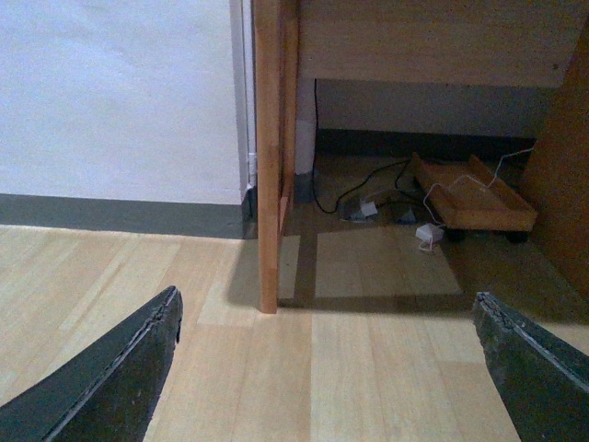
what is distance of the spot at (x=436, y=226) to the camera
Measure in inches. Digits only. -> 42.2
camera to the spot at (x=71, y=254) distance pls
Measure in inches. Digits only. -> 38.2
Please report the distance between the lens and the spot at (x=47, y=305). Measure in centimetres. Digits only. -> 80.1
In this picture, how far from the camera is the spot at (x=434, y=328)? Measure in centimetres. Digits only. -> 77.0
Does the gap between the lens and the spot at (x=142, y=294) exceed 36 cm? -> Yes
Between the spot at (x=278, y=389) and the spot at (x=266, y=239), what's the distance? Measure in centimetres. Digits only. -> 26.7
